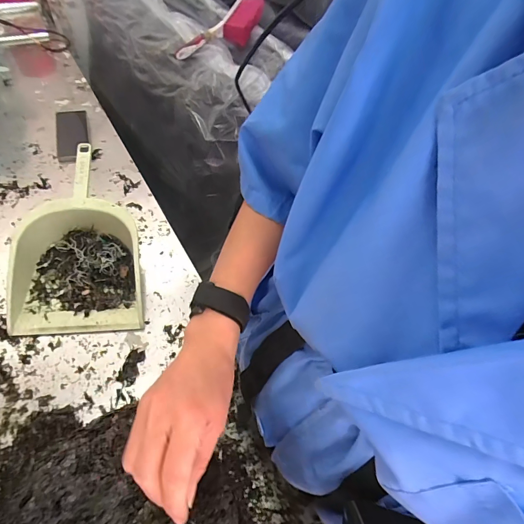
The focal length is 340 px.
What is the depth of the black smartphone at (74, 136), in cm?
82.1
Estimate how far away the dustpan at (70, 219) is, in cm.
61.8
